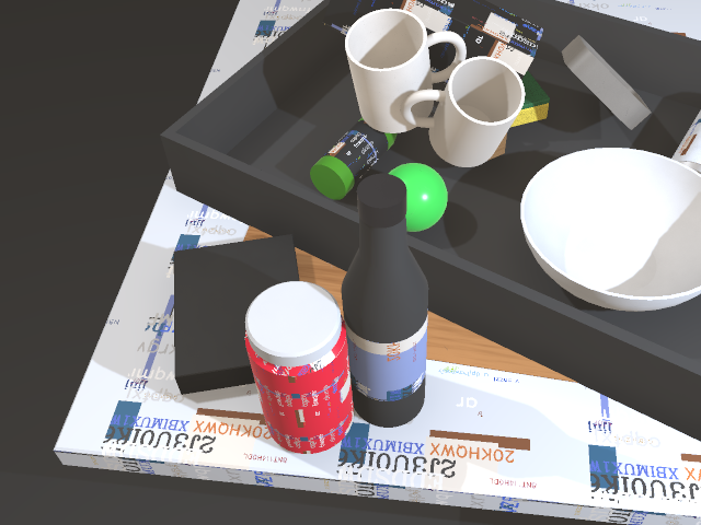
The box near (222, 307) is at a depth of 69 centimeters.
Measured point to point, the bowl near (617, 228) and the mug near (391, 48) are 28 centimeters apart.
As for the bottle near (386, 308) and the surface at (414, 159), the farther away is the surface at (414, 159).
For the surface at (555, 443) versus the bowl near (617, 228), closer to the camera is the surface at (555, 443).
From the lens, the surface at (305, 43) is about 90 centimeters away.
